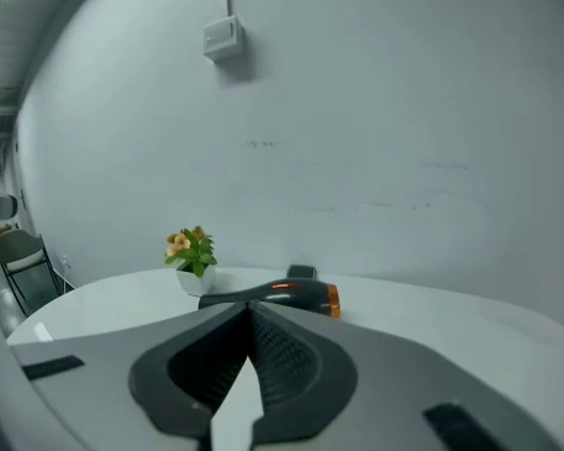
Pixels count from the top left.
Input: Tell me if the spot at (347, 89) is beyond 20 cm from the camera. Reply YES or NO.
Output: YES.
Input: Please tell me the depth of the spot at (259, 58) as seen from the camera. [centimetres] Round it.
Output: About 32 cm.
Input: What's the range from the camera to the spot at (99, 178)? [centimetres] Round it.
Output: 53 cm.
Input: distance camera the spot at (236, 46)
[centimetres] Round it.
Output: 29 cm, roughly.
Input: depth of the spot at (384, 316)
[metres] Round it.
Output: The depth is 0.32 m.
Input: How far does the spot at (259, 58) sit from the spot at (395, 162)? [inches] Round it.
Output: The distance is about 14 in.
